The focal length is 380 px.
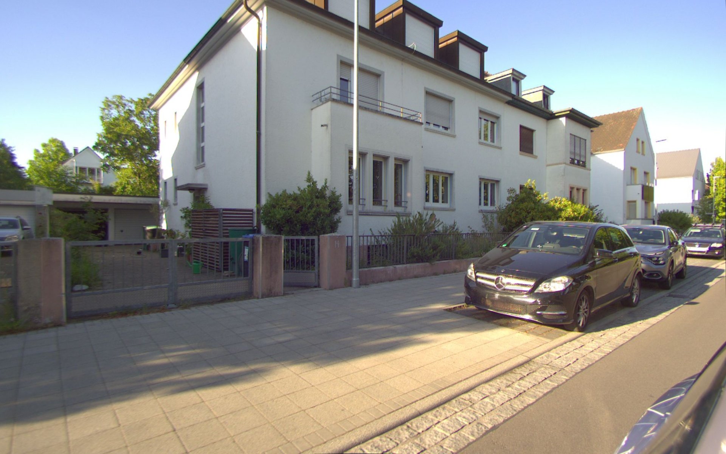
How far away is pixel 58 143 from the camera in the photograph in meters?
75.4

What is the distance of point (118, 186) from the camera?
36.7m

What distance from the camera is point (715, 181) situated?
52.9 meters

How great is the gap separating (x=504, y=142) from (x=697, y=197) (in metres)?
48.5

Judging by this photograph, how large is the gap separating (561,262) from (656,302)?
12.2ft

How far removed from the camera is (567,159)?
2084 centimetres

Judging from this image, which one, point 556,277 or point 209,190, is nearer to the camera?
point 556,277

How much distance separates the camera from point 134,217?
2353 centimetres

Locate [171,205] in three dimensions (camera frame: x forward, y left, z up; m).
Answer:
(18.02, 8.97, 0.79)

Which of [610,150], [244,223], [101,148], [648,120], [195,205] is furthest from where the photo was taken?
[648,120]

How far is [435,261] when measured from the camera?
1020 centimetres

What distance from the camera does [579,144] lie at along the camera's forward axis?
22.0m

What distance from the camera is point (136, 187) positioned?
31.4 metres

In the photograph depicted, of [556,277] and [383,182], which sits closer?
[556,277]

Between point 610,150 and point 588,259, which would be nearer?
point 588,259

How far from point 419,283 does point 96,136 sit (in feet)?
114

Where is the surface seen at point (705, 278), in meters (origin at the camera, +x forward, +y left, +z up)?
(10.73, -9.91, -1.54)

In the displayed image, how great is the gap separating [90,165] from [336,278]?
59228mm

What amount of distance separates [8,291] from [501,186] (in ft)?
58.8

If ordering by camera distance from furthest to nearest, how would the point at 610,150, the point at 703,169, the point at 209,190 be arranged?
the point at 703,169 > the point at 610,150 > the point at 209,190

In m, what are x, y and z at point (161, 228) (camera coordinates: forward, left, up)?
(18.69, 9.80, -0.27)

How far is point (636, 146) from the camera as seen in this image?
32.5 meters

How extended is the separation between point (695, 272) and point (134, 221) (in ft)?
89.5
